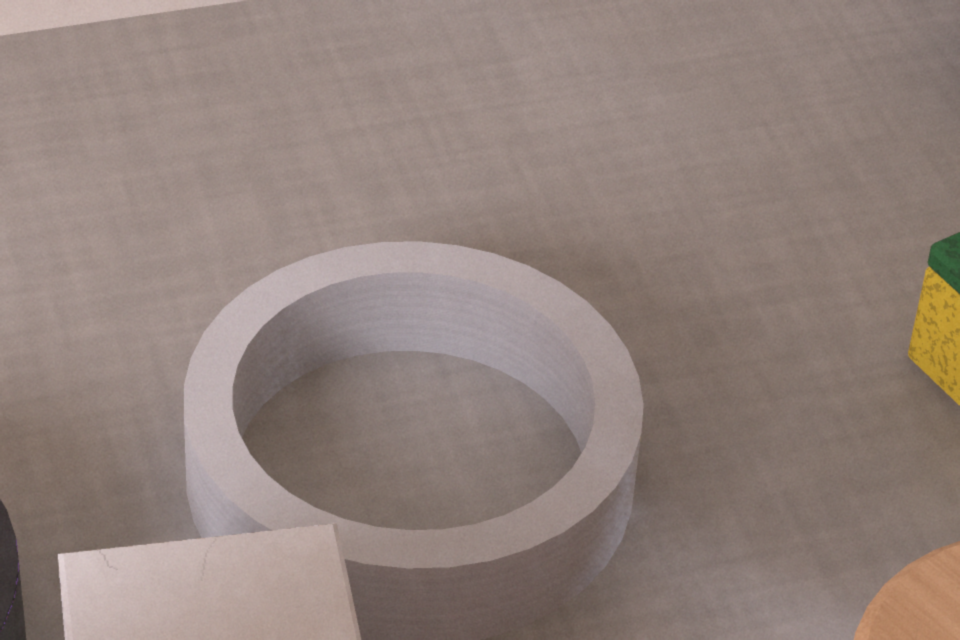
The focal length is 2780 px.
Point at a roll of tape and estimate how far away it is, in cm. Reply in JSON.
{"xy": [432, 317], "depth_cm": 61.9}
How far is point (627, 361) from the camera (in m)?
0.593
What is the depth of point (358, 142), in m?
0.678
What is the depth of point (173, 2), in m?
0.716
